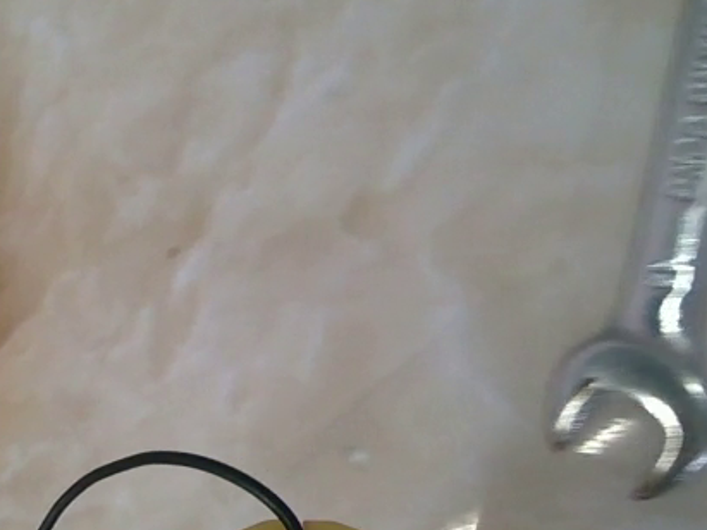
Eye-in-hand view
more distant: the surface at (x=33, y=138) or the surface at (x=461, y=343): the surface at (x=33, y=138)
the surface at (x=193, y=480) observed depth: 176 mm
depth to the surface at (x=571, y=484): 138 mm
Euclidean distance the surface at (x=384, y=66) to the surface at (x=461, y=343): 71 mm
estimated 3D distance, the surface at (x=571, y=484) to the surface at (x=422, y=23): 111 mm
